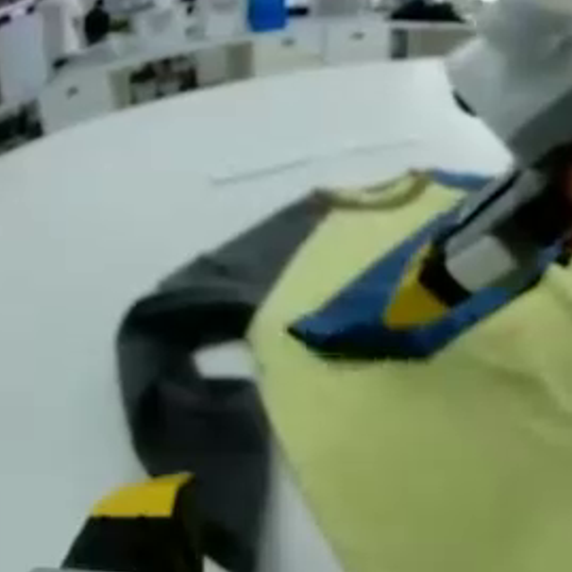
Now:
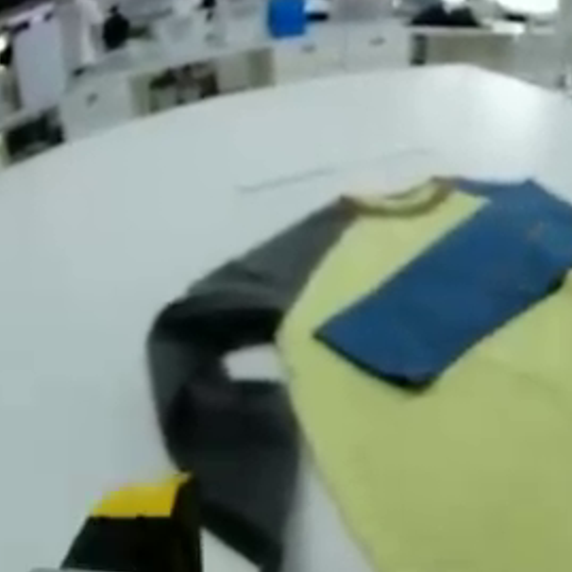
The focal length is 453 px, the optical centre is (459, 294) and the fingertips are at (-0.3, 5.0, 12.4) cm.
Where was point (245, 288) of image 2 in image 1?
[217, 282]
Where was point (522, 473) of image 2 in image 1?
[501, 474]
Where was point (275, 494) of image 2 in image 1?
[247, 496]
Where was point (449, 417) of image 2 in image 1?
[426, 416]
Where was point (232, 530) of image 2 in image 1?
[205, 534]
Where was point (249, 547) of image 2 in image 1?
[221, 552]
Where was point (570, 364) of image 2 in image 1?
[550, 361]
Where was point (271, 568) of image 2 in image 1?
out of view
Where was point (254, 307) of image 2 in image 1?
[225, 302]
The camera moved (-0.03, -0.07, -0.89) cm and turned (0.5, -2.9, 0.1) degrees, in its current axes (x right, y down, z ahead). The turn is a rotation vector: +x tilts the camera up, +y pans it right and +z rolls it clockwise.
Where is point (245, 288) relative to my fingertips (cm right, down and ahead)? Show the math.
Same point in image 1: (217, 282)
Lens distortion: too large to triangulate
Depth ≈ 32.7 cm
Right of the camera ≈ -16.8 cm
Down from the camera ≈ -0.5 cm
Offset = (right, down, depth) - fingertips = (-16.8, -0.5, 32.7) - (-0.3, 5.0, 12.4) = (-16.5, -5.5, 20.3) cm
Between the fingers? no
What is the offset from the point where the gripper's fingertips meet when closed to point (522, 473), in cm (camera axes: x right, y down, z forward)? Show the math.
Same point in image 1: (501, 474)
Lens distortion: too large to triangulate
Depth ≈ 22.8 cm
Right of the camera ≈ 3.3 cm
Down from the camera ≈ 9.6 cm
Offset = (right, down, depth) - fingertips = (3.3, 9.6, 22.8) - (-0.3, 5.0, 12.4) = (3.6, 4.6, 10.4) cm
Between the fingers? no
